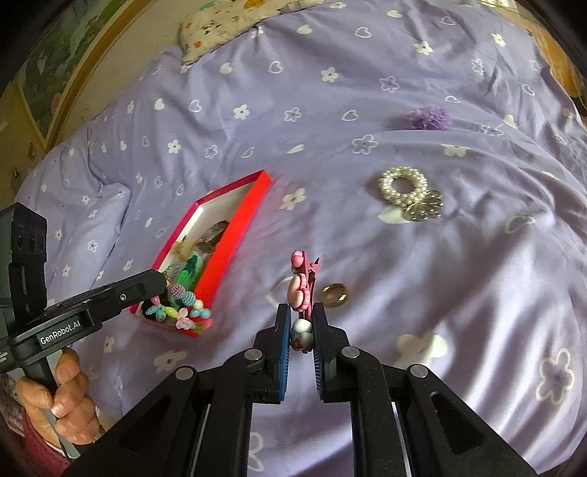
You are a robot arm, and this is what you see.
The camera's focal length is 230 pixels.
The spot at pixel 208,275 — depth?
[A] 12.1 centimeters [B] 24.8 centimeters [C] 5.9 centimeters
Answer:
B
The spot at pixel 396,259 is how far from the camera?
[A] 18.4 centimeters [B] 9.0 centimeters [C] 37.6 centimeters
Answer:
A
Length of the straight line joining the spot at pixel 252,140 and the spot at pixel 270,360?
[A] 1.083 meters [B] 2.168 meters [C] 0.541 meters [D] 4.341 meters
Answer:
C
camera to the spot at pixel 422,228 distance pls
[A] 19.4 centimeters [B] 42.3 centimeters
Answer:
A
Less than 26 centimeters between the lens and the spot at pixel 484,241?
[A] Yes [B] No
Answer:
A
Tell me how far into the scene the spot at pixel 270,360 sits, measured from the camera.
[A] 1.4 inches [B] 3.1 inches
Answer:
B
